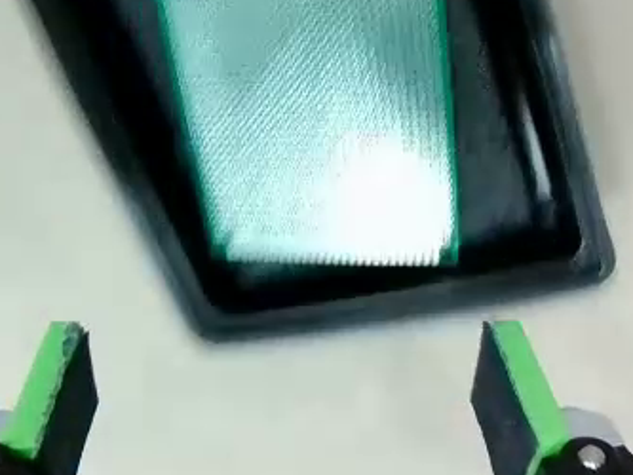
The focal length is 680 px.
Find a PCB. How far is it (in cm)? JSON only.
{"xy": [312, 59], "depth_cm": 18.4}
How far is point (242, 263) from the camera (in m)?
0.22
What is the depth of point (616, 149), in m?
0.18
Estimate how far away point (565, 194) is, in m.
0.17
